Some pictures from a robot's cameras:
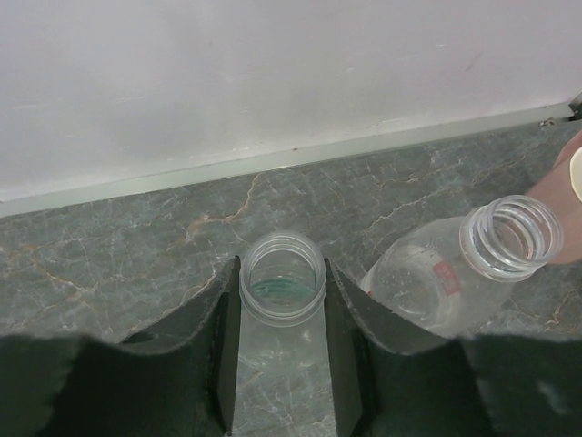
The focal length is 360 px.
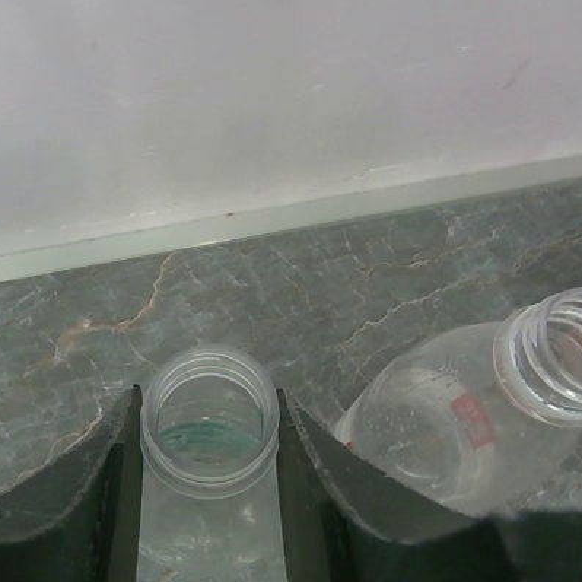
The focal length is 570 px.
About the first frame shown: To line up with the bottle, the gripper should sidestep right.
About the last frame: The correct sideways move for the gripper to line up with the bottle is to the right.
